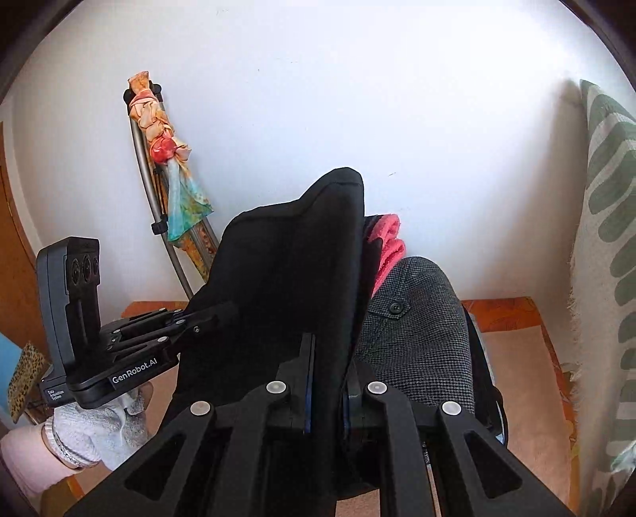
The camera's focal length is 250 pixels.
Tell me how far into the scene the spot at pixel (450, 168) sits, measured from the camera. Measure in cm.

approx. 24.8 centimeters

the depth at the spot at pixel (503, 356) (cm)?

approx. 28.8 centimeters

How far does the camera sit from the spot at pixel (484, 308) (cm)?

approx. 37.8 centimeters

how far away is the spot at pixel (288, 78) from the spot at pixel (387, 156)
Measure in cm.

approx. 15.5 centimeters

